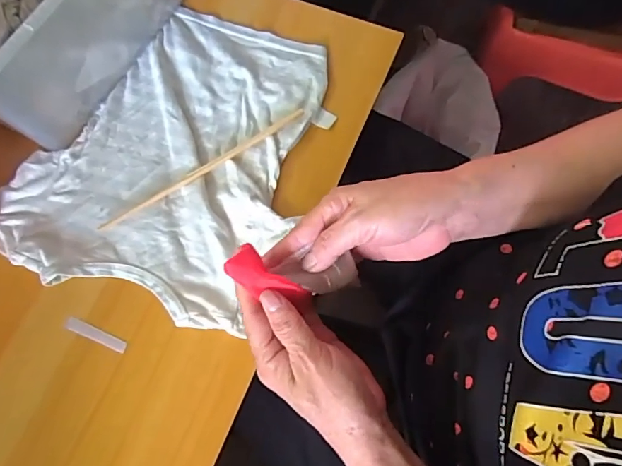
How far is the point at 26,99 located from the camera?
423mm

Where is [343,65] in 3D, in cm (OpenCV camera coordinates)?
(3.4, -18.0, 49.7)

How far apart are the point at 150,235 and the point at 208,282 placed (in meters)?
0.072

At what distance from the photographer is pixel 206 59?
1.603ft

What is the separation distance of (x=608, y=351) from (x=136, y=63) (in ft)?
1.601

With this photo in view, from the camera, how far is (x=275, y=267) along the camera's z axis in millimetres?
343

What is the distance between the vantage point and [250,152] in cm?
45.0

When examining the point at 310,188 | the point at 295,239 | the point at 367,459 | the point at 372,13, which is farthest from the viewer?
the point at 372,13

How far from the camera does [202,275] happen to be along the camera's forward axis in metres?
0.413

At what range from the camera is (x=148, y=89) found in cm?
48.2

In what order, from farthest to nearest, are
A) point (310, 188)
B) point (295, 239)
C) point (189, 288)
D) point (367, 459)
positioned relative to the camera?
point (310, 188)
point (189, 288)
point (295, 239)
point (367, 459)

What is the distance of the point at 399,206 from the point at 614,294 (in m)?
0.129

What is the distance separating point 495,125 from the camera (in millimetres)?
828

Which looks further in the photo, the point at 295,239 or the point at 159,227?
the point at 159,227

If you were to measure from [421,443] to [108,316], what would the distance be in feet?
0.947

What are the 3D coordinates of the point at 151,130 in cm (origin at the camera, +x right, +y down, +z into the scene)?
(-16.4, -10.5, 46.3)

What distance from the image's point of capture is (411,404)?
411 mm

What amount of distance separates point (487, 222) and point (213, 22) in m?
0.371

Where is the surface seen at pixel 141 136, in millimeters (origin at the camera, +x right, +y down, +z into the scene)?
(-174, -99, 461)

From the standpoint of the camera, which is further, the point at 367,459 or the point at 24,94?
the point at 24,94

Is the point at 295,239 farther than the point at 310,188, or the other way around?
the point at 310,188

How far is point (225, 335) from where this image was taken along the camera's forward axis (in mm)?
396

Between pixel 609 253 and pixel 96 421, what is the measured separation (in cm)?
38.1
